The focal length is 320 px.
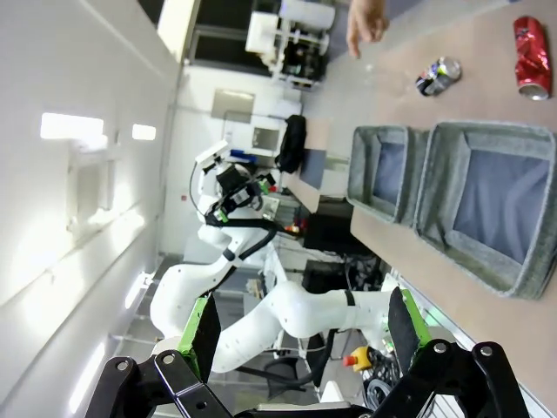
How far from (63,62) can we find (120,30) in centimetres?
115.9

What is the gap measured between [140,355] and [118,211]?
175.6 centimetres

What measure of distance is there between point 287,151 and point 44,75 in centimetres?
194.8

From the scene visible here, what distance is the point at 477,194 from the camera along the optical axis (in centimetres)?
48.9

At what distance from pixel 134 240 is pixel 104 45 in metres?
2.704

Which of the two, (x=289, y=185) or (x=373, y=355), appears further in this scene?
(x=289, y=185)

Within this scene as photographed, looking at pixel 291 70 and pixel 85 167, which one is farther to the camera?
pixel 291 70

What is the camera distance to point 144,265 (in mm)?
4857

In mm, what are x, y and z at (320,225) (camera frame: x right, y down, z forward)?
(265, 65, 1974)

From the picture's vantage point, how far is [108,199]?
3.164m

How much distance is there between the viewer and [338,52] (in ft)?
13.154

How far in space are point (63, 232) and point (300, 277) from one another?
7.402ft

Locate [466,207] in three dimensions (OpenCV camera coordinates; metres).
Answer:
(0.343, -0.014, 0.512)

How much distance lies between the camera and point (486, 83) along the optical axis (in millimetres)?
465

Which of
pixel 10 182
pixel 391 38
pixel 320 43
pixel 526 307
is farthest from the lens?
pixel 320 43

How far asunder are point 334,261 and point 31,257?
8.734 feet

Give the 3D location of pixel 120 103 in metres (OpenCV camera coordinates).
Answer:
(-1.795, -1.281, 3.205)

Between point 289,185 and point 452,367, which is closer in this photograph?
point 452,367

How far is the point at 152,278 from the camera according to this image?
5047mm

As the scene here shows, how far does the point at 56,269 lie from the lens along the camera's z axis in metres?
2.122

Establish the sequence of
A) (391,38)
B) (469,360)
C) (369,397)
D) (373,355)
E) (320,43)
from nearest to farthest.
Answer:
1. (469,360)
2. (369,397)
3. (373,355)
4. (391,38)
5. (320,43)

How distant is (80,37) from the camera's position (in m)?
2.060

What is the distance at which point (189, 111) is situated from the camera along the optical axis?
17.628 feet
